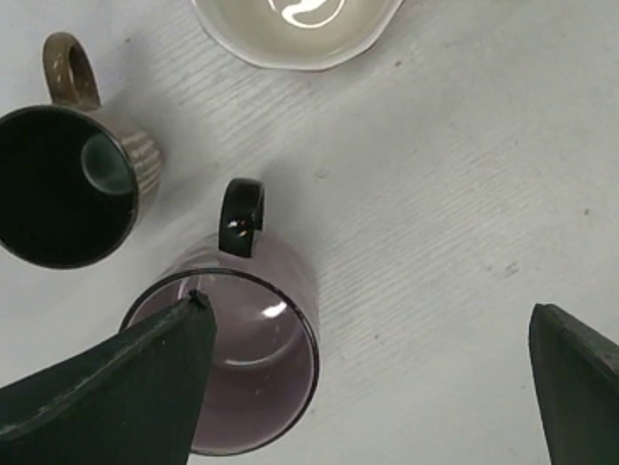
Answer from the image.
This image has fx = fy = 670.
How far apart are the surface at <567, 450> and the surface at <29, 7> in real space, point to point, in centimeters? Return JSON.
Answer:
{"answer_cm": 33.7}
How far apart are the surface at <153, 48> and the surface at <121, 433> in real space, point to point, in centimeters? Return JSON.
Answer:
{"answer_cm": 28.1}
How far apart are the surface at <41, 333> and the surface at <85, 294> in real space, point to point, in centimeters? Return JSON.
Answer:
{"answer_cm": 3.5}
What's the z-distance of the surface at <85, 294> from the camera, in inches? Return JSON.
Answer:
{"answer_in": 15.1}
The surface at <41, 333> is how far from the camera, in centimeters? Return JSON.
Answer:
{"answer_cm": 39.1}
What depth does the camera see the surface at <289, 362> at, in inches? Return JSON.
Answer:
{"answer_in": 14.2}
